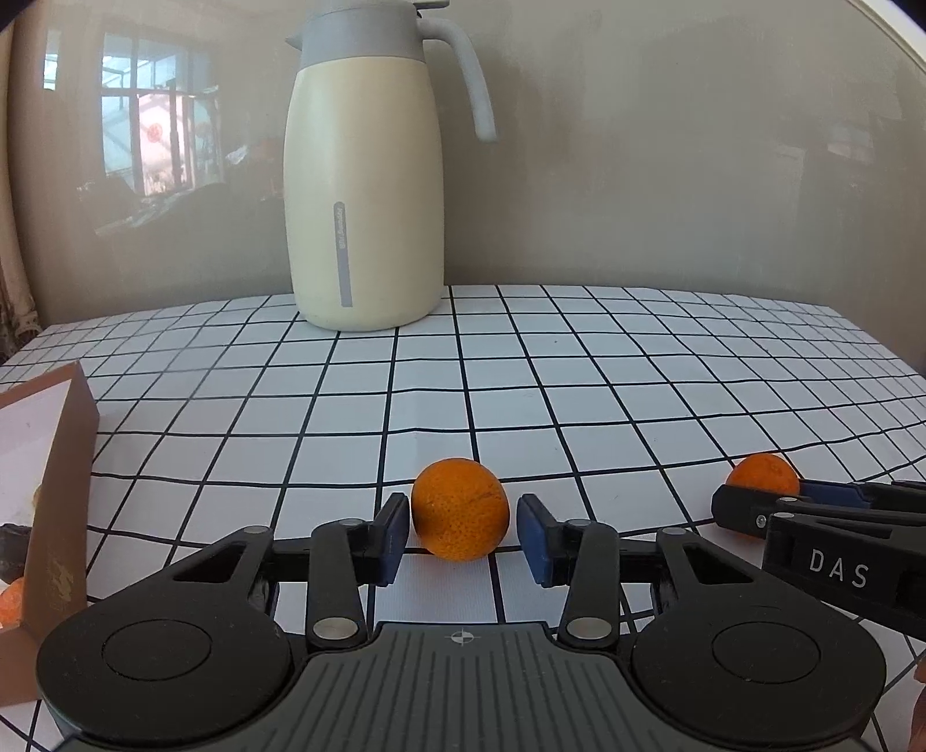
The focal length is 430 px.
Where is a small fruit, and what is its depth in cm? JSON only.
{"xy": [461, 512], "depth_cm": 14.1}
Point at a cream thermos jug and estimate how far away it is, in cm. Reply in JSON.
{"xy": [362, 153], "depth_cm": 26.0}
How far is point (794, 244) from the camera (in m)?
0.440
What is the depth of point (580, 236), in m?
0.434
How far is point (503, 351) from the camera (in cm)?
30.9
